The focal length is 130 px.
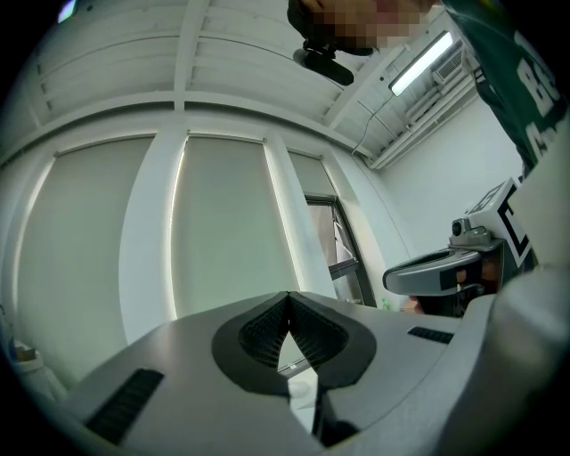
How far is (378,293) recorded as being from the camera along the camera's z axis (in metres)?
1.135

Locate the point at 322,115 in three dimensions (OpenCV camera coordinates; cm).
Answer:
(45.9, -142.7, 136.5)

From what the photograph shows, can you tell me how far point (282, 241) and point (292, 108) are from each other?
4.882 feet

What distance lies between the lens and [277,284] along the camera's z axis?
30.91 inches

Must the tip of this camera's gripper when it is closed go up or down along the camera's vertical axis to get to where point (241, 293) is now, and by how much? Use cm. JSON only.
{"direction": "down", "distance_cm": 30.7}

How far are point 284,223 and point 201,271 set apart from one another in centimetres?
61.8

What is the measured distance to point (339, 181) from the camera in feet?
4.866

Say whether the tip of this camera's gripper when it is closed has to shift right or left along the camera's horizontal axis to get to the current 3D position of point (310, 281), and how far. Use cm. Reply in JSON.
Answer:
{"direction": "right", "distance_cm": 13.7}

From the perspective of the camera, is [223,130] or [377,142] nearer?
[223,130]

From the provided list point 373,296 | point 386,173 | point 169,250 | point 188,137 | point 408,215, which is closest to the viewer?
point 169,250

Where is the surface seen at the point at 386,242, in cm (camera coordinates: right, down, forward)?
(110.6, 15.4, 127.6)

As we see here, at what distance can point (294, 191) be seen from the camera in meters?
0.906

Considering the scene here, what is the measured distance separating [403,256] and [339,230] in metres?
0.963

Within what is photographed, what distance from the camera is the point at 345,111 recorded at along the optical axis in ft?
3.943

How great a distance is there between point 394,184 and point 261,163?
2401mm

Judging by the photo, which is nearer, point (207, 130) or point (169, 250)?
point (169, 250)

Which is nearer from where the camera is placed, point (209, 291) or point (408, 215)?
point (209, 291)

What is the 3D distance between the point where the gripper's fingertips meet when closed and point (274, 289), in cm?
73.2

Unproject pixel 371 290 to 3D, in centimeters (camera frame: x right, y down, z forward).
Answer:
(89.5, 65.1, 119.9)

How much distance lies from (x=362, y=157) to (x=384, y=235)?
1627mm

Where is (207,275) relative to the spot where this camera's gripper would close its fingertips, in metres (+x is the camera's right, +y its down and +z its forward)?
(-0.438, 0.202, 0.539)

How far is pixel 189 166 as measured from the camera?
83.3 centimetres

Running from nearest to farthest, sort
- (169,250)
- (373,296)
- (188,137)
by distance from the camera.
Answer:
(169,250) < (188,137) < (373,296)

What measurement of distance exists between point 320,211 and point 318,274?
3.180 feet

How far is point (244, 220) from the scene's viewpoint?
86.8cm

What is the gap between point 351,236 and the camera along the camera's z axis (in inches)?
55.21

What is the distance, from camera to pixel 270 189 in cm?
106.7
